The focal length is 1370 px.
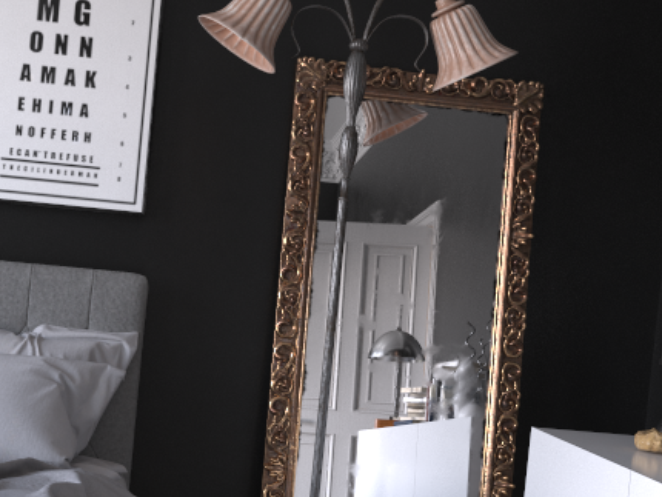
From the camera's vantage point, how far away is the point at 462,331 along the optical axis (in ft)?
17.6

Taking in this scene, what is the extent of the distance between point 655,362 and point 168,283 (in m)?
1.99

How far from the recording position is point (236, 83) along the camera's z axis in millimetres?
5324

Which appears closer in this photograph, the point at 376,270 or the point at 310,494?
the point at 310,494

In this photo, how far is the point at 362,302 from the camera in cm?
531

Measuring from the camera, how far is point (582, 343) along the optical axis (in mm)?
5576

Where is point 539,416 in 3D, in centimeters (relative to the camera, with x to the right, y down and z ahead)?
(84, 68, 555)

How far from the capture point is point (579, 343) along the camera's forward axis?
18.3ft

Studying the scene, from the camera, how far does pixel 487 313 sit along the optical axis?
17.7ft

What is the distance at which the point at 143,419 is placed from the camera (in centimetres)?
527

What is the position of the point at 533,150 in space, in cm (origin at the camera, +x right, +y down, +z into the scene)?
(79, -38, 546)

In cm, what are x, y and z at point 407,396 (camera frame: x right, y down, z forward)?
(29, 58, 532)

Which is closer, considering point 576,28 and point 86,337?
point 86,337

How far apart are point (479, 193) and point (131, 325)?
1461 millimetres

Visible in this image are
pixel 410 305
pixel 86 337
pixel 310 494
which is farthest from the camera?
pixel 410 305

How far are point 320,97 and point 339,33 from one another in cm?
28

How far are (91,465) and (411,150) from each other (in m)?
1.78

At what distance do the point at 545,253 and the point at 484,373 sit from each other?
0.56 m

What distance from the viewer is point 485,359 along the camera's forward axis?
17.7 feet

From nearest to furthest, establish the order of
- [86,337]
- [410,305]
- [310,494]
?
[310,494], [86,337], [410,305]

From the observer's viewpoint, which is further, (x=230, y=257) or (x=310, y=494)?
(x=230, y=257)

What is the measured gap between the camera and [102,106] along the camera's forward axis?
5189mm

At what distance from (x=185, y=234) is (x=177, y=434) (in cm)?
78
